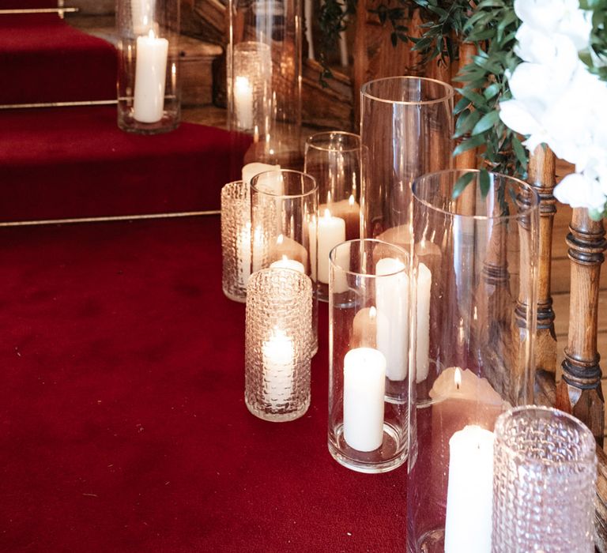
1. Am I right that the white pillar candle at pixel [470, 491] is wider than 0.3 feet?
No.
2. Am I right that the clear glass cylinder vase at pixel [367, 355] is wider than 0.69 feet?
No.
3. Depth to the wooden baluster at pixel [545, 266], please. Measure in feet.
It's roughly 6 feet from the lens.
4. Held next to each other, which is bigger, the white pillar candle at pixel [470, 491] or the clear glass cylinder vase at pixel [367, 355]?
The clear glass cylinder vase is bigger.
